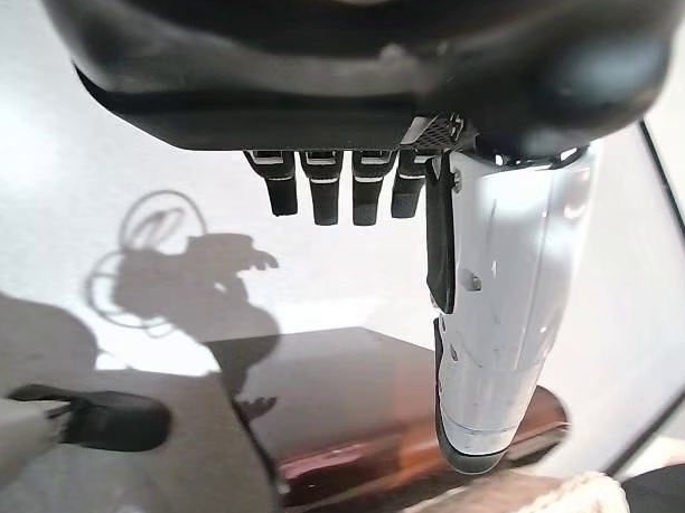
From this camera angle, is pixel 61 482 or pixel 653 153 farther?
pixel 653 153

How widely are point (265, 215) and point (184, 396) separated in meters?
0.286

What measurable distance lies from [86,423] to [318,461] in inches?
14.26

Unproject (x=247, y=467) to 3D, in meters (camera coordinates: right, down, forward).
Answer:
(-0.135, 0.303, 0.530)

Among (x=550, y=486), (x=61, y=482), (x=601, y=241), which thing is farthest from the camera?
(x=601, y=241)

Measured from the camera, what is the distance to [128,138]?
51.3 cm

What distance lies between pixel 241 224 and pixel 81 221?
20.3cm

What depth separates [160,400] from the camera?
1.605 ft

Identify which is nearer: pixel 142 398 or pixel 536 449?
pixel 536 449

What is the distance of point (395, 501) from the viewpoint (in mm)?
235

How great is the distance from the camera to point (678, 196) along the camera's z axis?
134.7 centimetres

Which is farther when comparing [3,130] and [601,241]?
[601,241]

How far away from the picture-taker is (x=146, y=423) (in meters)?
0.466

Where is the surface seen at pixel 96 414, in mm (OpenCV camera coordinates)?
(-290, 186, 438)

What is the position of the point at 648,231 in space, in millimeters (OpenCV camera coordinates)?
(1052, -85, 1223)

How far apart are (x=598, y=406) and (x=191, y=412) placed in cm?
99.5

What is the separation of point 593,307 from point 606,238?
23.8cm

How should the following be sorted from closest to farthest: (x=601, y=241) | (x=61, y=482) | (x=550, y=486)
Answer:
(x=550, y=486) < (x=61, y=482) < (x=601, y=241)

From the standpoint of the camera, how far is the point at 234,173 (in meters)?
0.575

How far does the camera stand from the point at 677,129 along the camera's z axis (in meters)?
1.272

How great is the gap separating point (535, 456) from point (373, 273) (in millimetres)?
396

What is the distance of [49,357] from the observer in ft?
1.446

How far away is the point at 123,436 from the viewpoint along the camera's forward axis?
451mm
